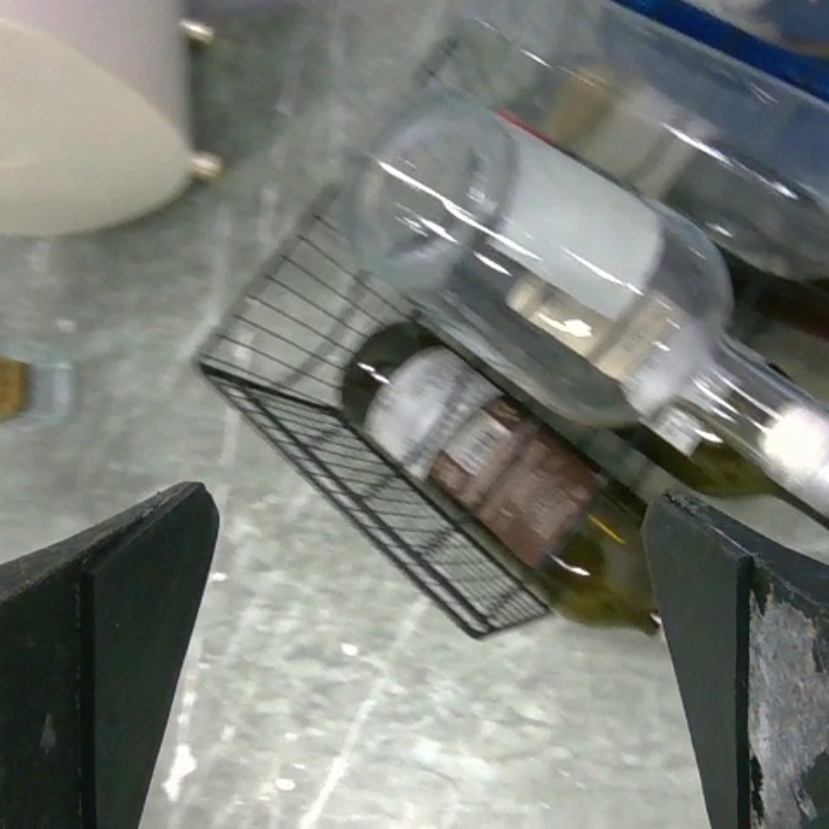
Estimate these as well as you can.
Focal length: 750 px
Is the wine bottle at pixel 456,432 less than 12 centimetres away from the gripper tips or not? no
